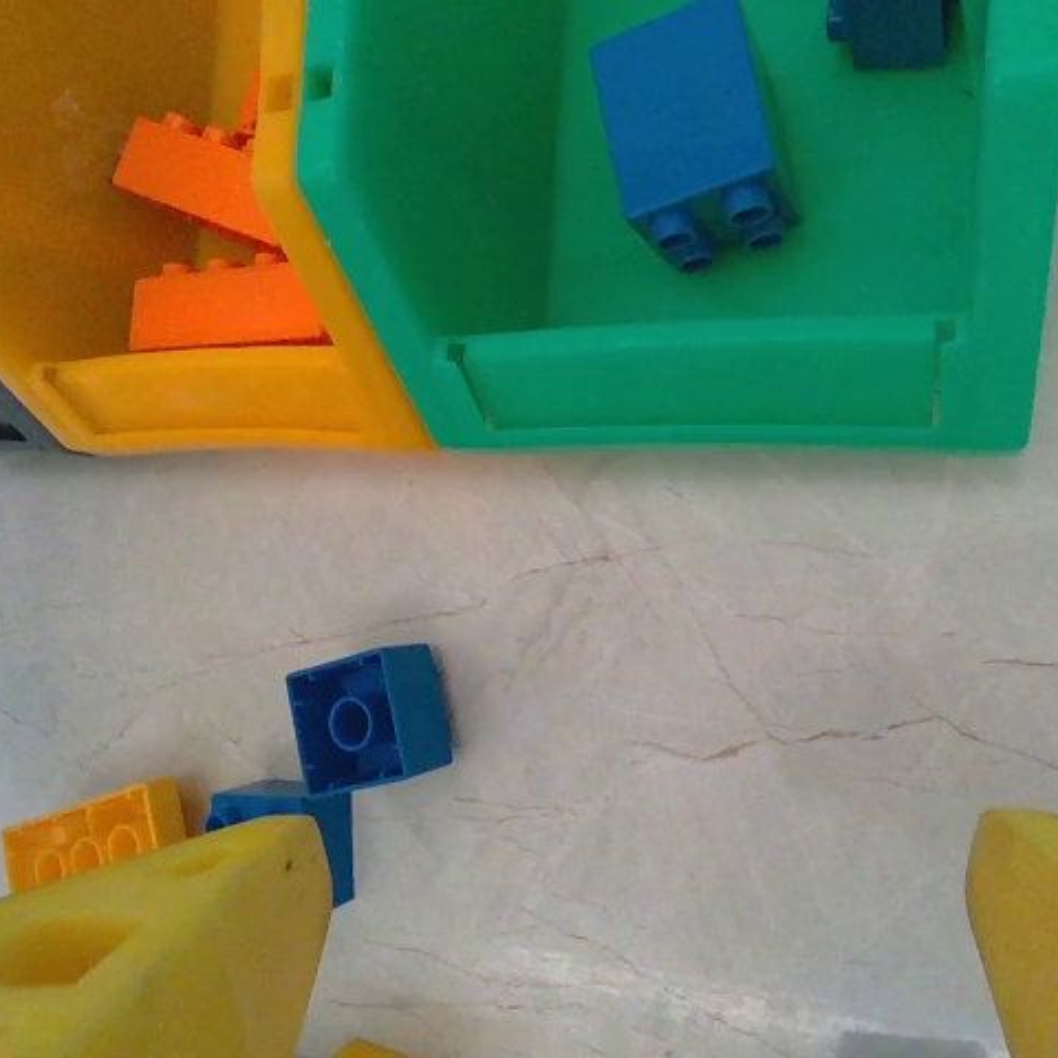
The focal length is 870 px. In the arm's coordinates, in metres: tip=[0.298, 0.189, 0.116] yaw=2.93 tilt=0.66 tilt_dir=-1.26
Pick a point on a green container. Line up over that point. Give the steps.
Green container: pixel (708, 375)
Where the gripper would land: (818, 737)
Error right in the image ≈ -0.009 m
Error up in the image ≈ 0.071 m
Image right, in the arm's axes = (cos(yaw), sin(yaw)) = (cos(2.93), sin(2.93)) = (-0.978, 0.210)
Image up, in the arm's axes = (-sin(yaw), cos(yaw)) = (-0.210, -0.978)
Move = error right × image right + error up × image up = -0.009 × (-0.978, 0.210) + 0.071 × (-0.210, -0.978) = (-0.006, -0.071) m
Goal = tip + move = (0.298, 0.189) + (-0.006, -0.071) = (0.292, 0.118) m
Distance to move = √((-0.006)² + (-0.071)²) = 0.071 m
Lined up already (within 0.02 m)? 0.071 ≥ 0.02, so no
